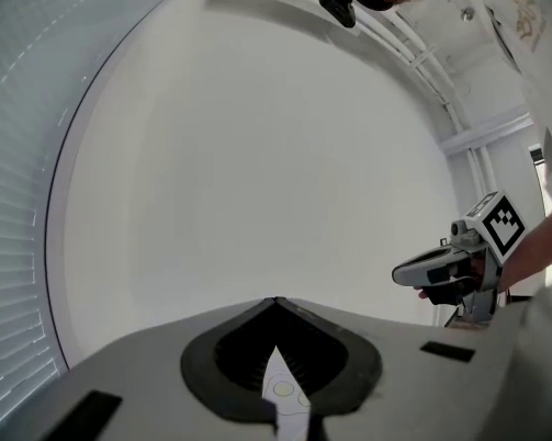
nearer the camera, the spot at pixel (x=320, y=249) or the spot at pixel (x=184, y=173)	The spot at pixel (x=184, y=173)
camera range to the spot at pixel (x=376, y=285)	70 cm
distance camera to the spot at pixel (x=308, y=240)	59 cm
depth at the spot at pixel (x=361, y=238)	69 cm
distance from camera to the spot at pixel (x=137, y=148)	41 cm
distance from camera to the spot at pixel (x=296, y=90)	68 cm
spatial distance the spot at pixel (x=296, y=90) to the spot at pixel (x=137, y=148)	73 cm
